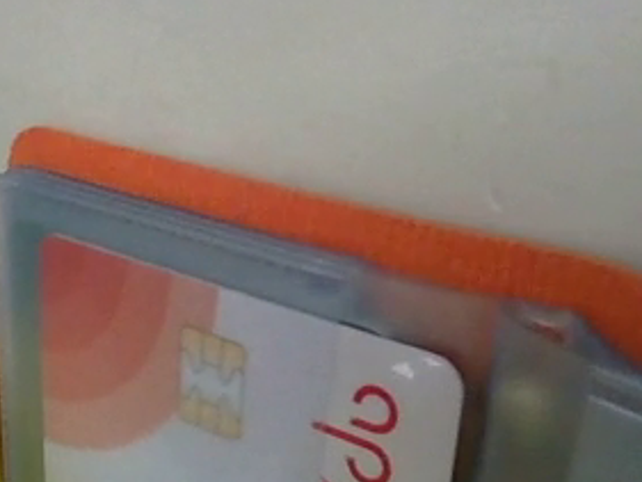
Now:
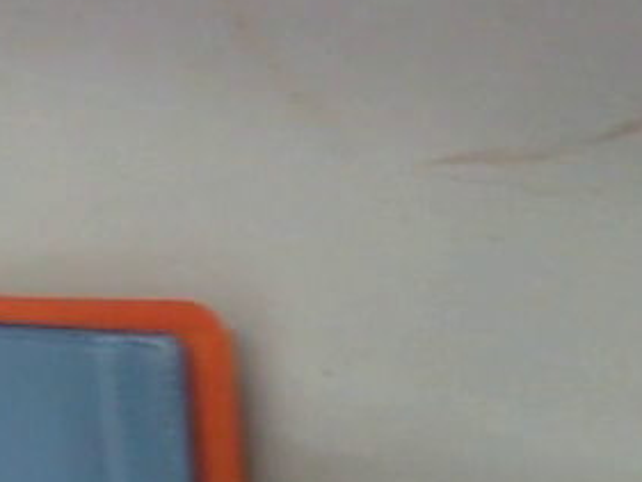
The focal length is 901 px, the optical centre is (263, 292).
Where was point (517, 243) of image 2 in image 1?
out of view
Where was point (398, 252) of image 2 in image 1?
out of view
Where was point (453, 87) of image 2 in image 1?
out of view
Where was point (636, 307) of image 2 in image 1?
out of view
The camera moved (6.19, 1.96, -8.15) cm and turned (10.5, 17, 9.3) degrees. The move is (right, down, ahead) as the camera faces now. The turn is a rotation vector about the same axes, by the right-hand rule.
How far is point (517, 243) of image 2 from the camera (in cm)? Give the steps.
Match in image 1: out of view, so can't triangulate
Depth ~ 12.7 cm
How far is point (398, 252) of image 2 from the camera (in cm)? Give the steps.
Match in image 1: out of view, so can't triangulate
Depth ~ 13.3 cm
